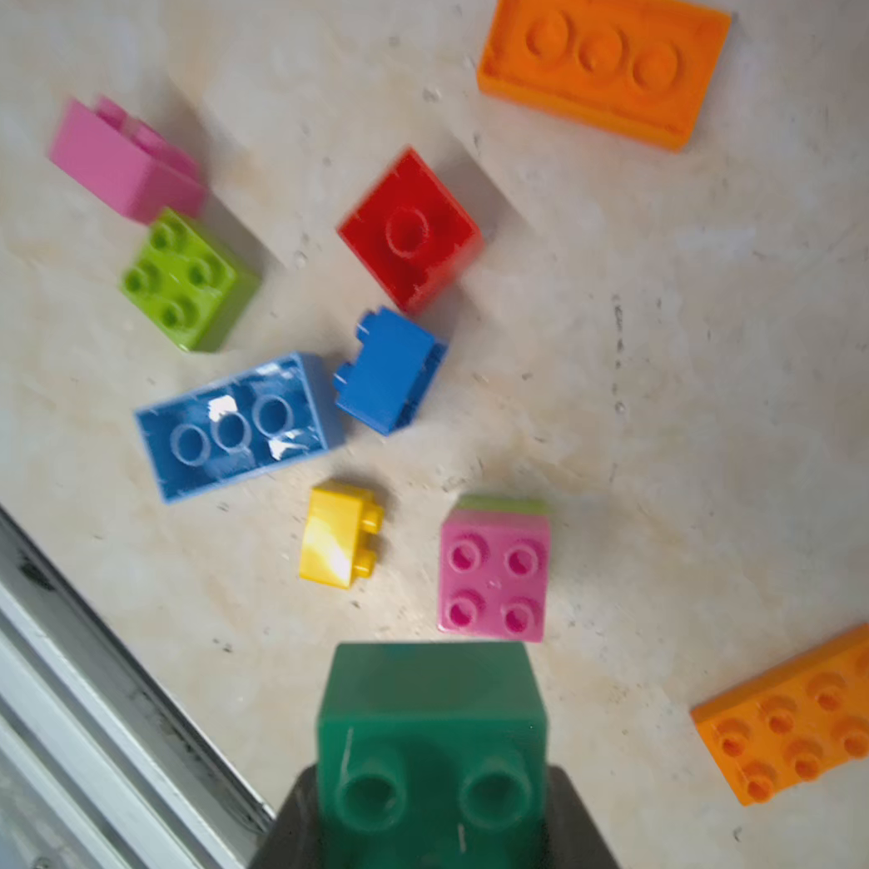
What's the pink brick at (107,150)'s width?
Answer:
26 millimetres.
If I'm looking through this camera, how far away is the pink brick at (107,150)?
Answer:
174 millimetres.
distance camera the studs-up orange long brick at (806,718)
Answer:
178 millimetres.
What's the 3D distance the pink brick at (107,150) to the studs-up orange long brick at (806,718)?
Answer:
276 millimetres.
